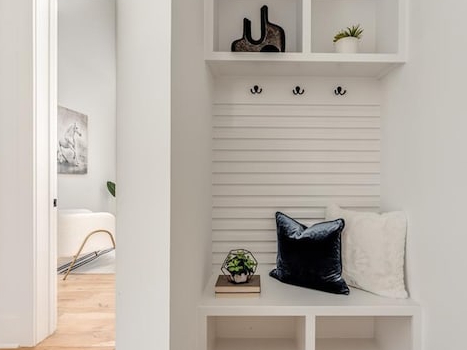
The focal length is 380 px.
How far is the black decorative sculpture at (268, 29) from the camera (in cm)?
179.7
